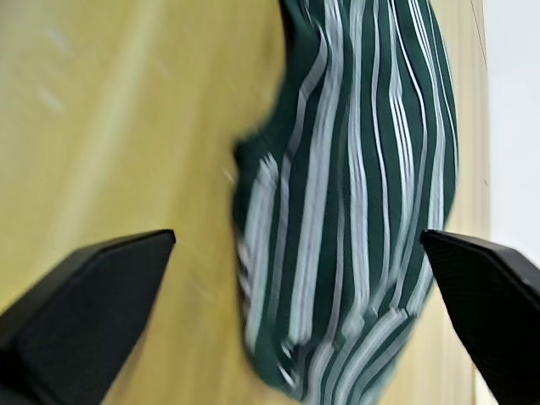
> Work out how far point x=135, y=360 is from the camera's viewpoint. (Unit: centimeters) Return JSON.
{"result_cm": 11.6}
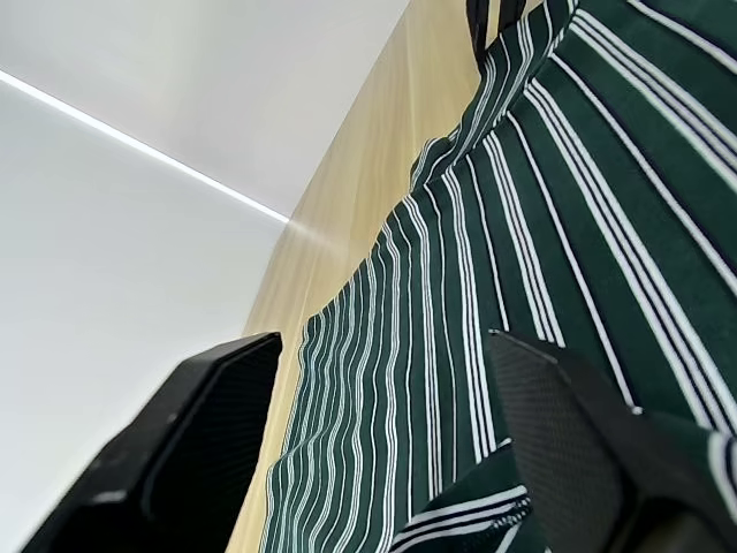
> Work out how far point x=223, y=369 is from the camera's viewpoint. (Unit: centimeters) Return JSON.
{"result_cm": 6.9}
